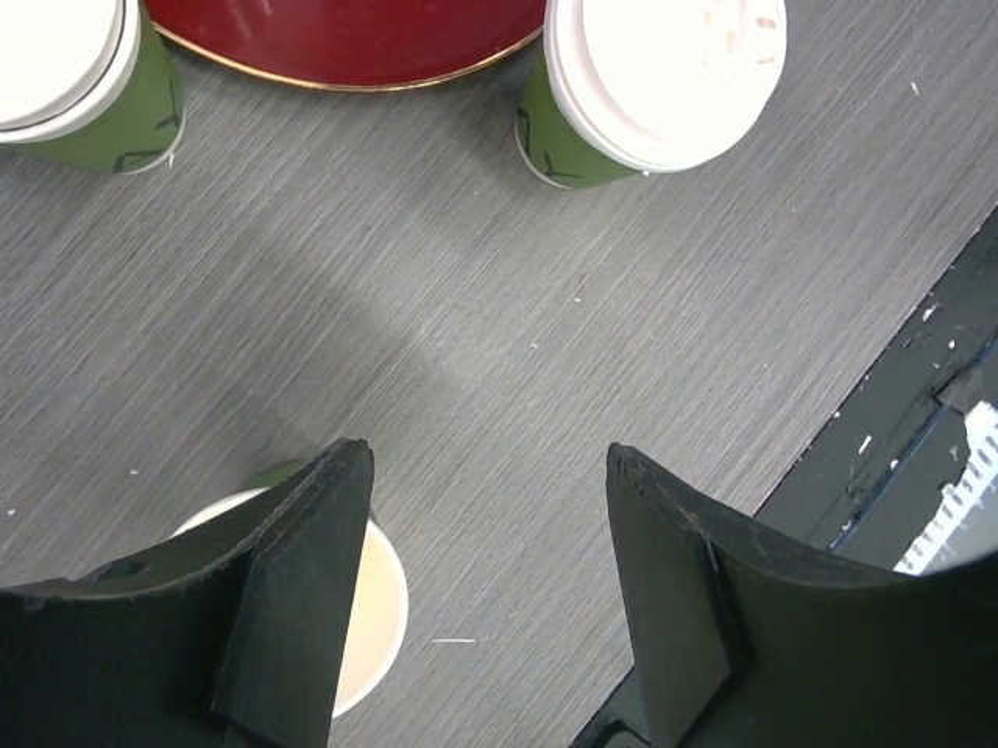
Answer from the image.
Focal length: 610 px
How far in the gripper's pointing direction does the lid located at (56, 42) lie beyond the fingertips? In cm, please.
approx. 9.6 cm
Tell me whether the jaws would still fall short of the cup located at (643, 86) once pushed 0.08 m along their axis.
yes
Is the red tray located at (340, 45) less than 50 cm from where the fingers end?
yes
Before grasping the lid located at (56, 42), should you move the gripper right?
no
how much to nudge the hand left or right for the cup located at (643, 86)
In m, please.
right by 0.053 m
